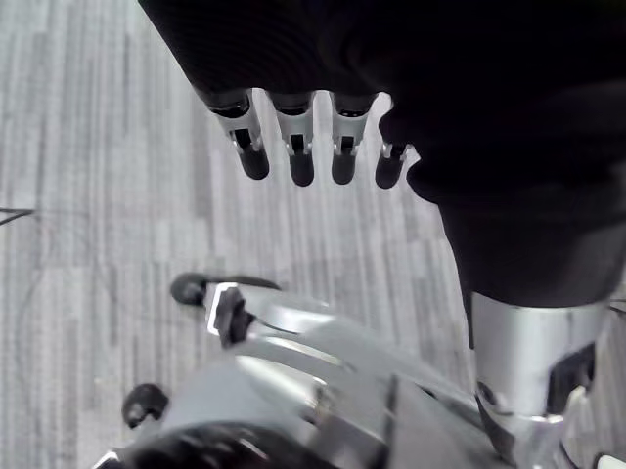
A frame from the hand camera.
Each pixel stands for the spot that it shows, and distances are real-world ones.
Operator: Kindly provide the distance between the spot at (9, 23) and the spot at (352, 78). Reply in plain English.
Robot: Straight-line distance, the spot at (9, 23) to the spot at (352, 78): 34.5 inches.
Operator: What's the 3D distance the spot at (83, 48) to the spot at (558, 415)? Answer in a sentence.
Robot: A string stretched from the spot at (83, 48) to the spot at (558, 415) would measure 33.7 inches.
Operator: Could you tell me how far apart the spot at (522, 291) and the spot at (315, 280) really are? Answer in a sentence.
Robot: The spot at (522, 291) and the spot at (315, 280) sit about 22.4 inches from each other.
Operator: Depth to the spot at (193, 199), please. Answer in a sentence.
Robot: The camera sees the spot at (193, 199) at a depth of 23.5 inches.
Operator: Estimate how far from the lens the spot at (9, 23) is. Answer in a sentence.
Robot: The spot at (9, 23) lies at roughly 22.2 inches from the camera.
Operator: Camera distance of the spot at (83, 48)? Answer in a sentence.
Robot: Seen from the camera, the spot at (83, 48) lies at a depth of 23.1 inches.
Operator: Need to know how much deeper the spot at (558, 415) is than the spot at (522, 291). Answer in a sentence.
Robot: The additional distance from the camera to the spot at (558, 415), beyond the spot at (522, 291), is 1.5 inches.
Operator: Camera distance of the spot at (315, 280)? Answer in a sentence.
Robot: The spot at (315, 280) has a depth from the camera of 24.8 inches.
